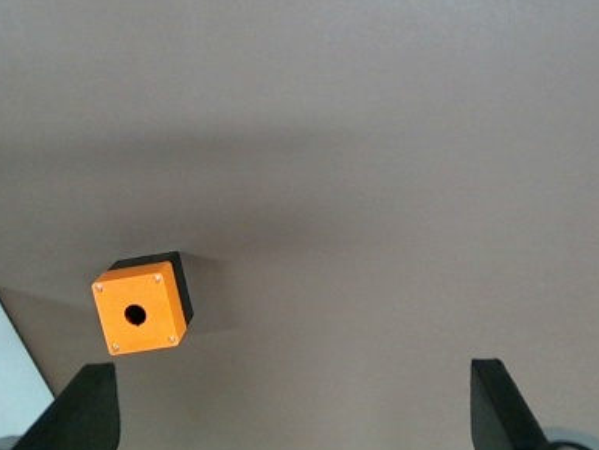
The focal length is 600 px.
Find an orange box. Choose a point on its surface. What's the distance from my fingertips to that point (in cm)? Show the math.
Where the fingertips would meet: at (294, 370), depth ≈ 16.4 cm
Orange box: at (141, 295), depth ≈ 59.0 cm
Forward = object depth − fingertip depth = 59.0 − 16.4 = 42.6 cm
Right of the fingertips ≈ -17.9 cm
Down from the fingertips ≈ 8.2 cm
Straight-line distance = √(forward² + right² + down²) = √(42.6² + (-17.9)² + 8.2²) = 46.9 cm
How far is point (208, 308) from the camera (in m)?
0.66
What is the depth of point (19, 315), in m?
0.67
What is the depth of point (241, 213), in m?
0.64
